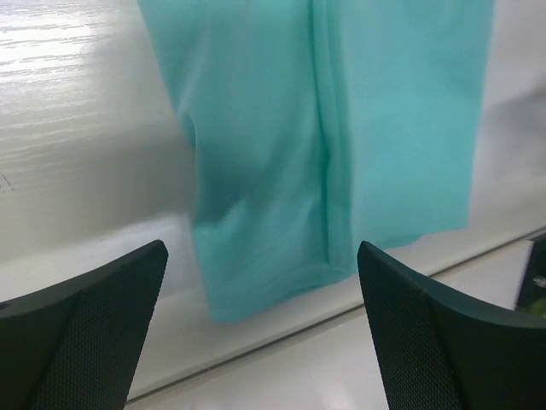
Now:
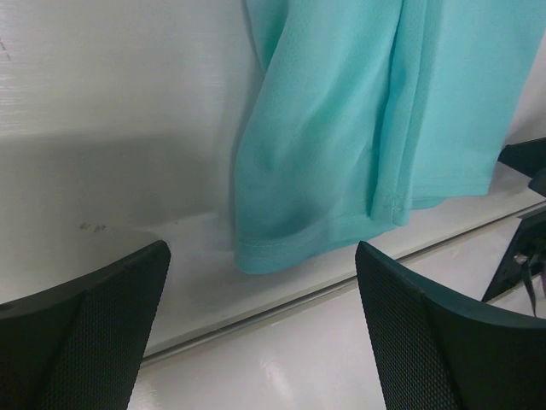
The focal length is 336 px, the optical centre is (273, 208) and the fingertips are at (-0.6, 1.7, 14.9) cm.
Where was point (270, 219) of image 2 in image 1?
[233, 274]
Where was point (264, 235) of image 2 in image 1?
[231, 288]
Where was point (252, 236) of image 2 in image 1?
[219, 290]
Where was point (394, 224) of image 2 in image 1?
[348, 271]
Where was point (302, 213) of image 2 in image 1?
[263, 265]
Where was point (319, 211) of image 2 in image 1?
[279, 263]
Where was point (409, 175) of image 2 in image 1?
[350, 229]
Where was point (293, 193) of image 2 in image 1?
[250, 251]
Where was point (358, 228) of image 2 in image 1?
[321, 274]
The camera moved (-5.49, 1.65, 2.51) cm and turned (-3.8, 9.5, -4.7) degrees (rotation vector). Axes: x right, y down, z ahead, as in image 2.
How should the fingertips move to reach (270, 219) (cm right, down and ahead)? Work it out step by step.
In image 1: (233, 274)
Lens distortion: small
Corrected for the turn = (233, 274) rotated by (3.8, -9.5, 4.7) degrees = (171, 247)
Shift in x = 171 - 270 = -99 px
Pixels from centre = 171 - 273 = -102 px
Depth = (focal length * move right - pixels from centre * move ahead) / shift = (336 * (-5.49) - (-102) * 2.51) / (-99) = (-1844.64 - (-256.02)) / (-99) = -1588.62 / (-99) = 16.0 cm
Right of the camera = (x - centre x) * depth / focal length = (270 - 273) * 16.0 / 336 = -0.1 cm
Down from the camera = (y - centre y) * depth / focal length = (219 - 208) * 16.0 / 336 = 0.5 cm
Offset = (right, down, depth) - fingertips = (-0.1, 0.5, 16.0) - (-0.6, 1.7, 14.9) = (0.5, -1.2, 1.1) cm
Between the fingers? no
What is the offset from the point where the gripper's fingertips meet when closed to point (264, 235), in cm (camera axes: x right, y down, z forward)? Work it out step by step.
In image 1: (231, 288)
Lens distortion: small
Corrected for the turn = (231, 288) rotated by (3.8, -9.5, 4.7) degrees = (168, 261)
Shift in x = 168 - 264 = -96 px
Pixels from centre = 168 - 273 = -105 px
Depth = (focal length * move right - pixels from centre * move ahead) / shift = (336 * (-5.49) - (-105) * 2.51) / (-96) = (-1844.64 - (-263.55)) / (-96) = -1581.09 / (-96) = 16.5 cm
Right of the camera = (x - centre x) * depth / focal length = (264 - 273) * 16.5 / 336 = -0.4 cm
Down from the camera = (y - centre y) * depth / focal length = (235 - 208) * 16.5 / 336 = 1.3 cm
Offset = (right, down, depth) - fingertips = (-0.4, 1.3, 16.5) - (-0.6, 1.7, 14.9) = (0.2, -0.4, 1.6) cm
Between the fingers? maybe
